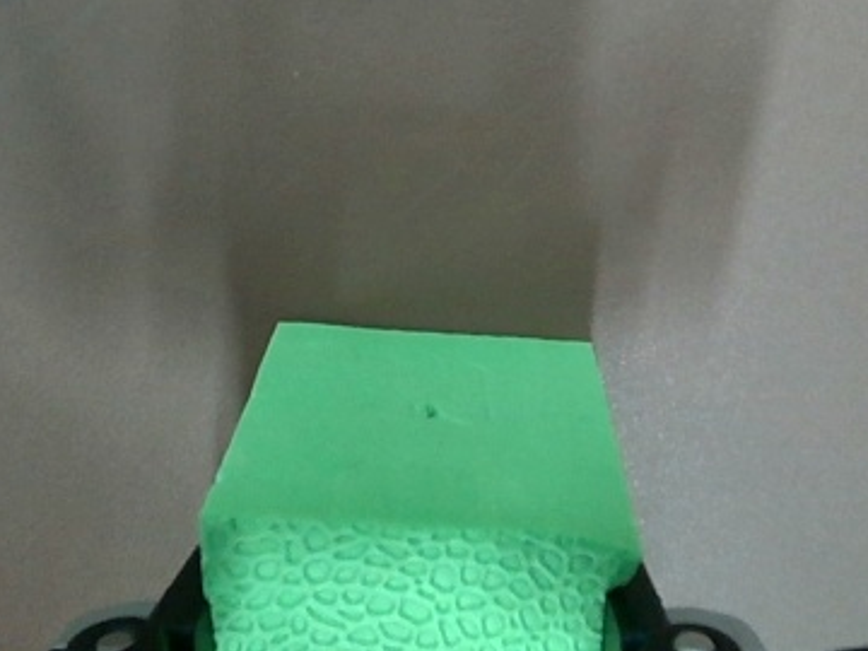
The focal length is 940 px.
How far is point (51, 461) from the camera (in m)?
0.19
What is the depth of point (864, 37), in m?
0.16
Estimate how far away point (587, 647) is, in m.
0.13
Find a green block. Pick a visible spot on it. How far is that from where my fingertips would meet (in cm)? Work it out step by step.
Where the fingertips would meet: at (421, 592), depth ≈ 16.4 cm
Green block: at (420, 536), depth ≈ 12.4 cm
Forward = object depth - fingertip depth = 12.4 - 16.4 = -4.0 cm
Right of the fingertips ≈ 0.2 cm
Down from the fingertips ≈ -2.3 cm
Straight-line distance = √(forward² + right² + down²) = √((-4.0)² + 0.2² + (-2.3)²) = 4.6 cm
